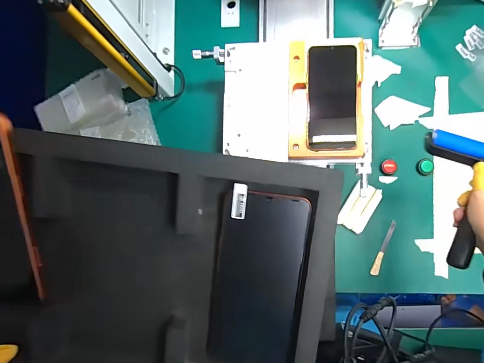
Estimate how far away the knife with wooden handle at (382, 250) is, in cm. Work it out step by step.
Edge pixels: (393, 220), (373, 276)
Actual span ≈ 11.5 cm
Span in the image = √((393 - 373)² + (276 - 220)²) = 59 px
Focal length ≈ 280 px
Distance = focal length × actual span / span in the image = 280 × 11.5 / 59 = 54.6 cm
